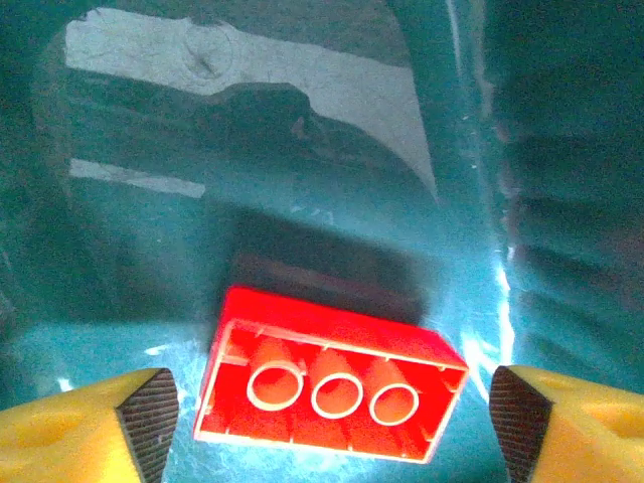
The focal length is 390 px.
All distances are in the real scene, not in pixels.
- The spot at pixel (354, 70) to the spot at pixel (280, 213), how far?
- Approximately 4.1cm
- The spot at pixel (612, 336) is less than 4cm from camera, true?
- Nope
- Quick sanity check: the spot at pixel (299, 179) more than 20cm out from the camera?
- Nope
- What's the camera depth reading for the spot at pixel (280, 213)?
- Approximately 10.5cm
- Distance from the spot at pixel (299, 179) to the spot at pixel (612, 336)?
- Approximately 8.8cm
- Checking: how far is the spot at pixel (43, 221) from the spot at pixel (443, 416)?
- Approximately 11.4cm
